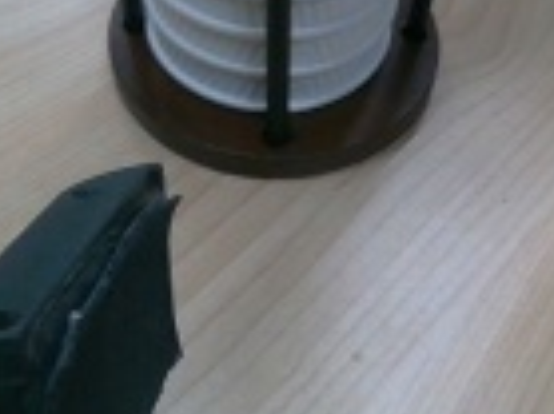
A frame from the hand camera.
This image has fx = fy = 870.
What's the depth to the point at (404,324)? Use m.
0.236 m

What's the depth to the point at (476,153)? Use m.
0.272 m

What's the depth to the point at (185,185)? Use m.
0.261 m

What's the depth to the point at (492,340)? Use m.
0.234 m

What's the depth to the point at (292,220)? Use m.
0.255 m

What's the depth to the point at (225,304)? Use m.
0.239 m

